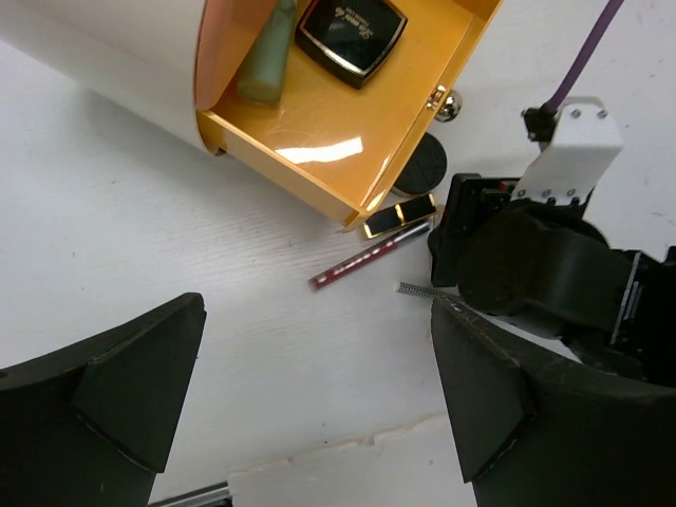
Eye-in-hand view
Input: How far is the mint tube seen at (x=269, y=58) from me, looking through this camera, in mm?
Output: 280 mm.
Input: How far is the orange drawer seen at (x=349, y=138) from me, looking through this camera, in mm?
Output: 313 mm.
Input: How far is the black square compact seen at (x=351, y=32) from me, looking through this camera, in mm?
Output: 301 mm.
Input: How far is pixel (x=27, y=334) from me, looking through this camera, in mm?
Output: 364 mm.
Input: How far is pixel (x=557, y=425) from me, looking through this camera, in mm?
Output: 66 mm.
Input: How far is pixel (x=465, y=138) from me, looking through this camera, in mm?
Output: 437 mm.
